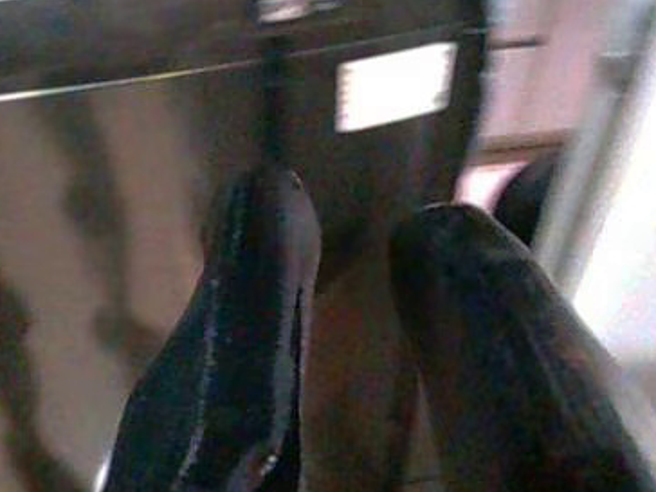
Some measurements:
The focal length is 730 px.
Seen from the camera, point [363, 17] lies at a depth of 356mm.
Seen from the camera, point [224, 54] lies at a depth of 347mm.
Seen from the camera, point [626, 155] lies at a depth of 353mm.
